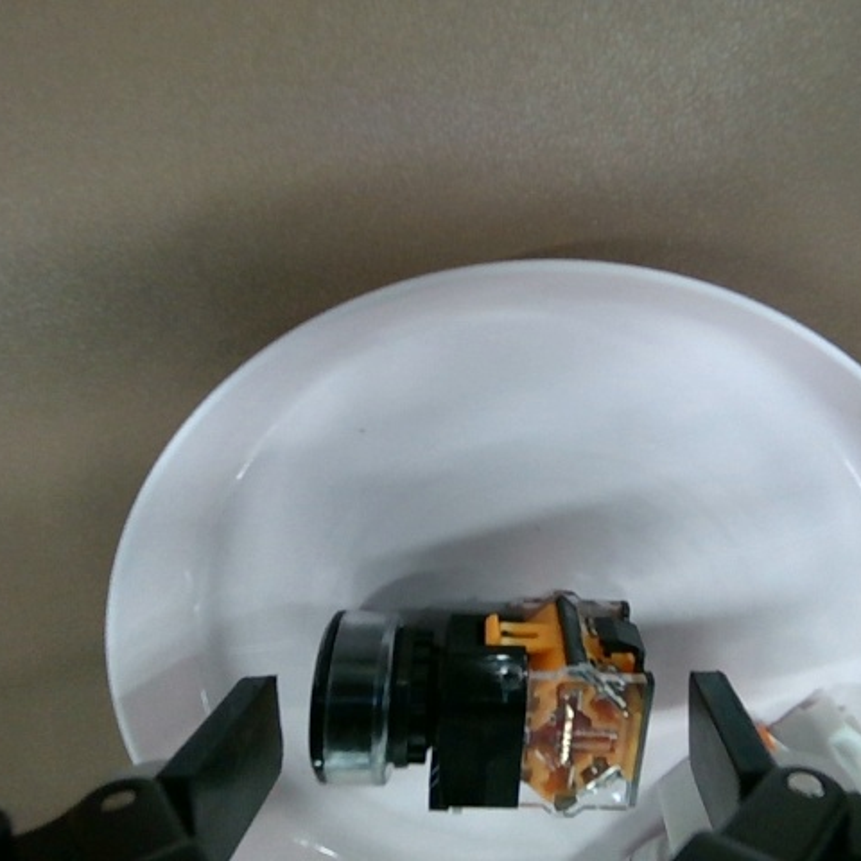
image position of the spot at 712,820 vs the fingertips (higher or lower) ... Lower.
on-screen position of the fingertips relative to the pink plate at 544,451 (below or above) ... Below.
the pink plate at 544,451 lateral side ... Right.
